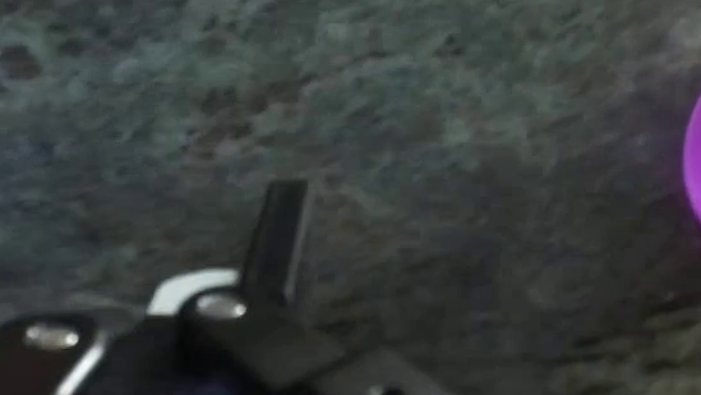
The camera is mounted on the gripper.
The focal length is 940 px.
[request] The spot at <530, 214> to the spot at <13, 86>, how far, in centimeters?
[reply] 15.2 centimeters.
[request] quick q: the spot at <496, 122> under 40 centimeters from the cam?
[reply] Yes.
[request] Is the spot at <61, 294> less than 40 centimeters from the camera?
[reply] Yes.
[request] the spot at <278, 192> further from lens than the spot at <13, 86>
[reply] No.
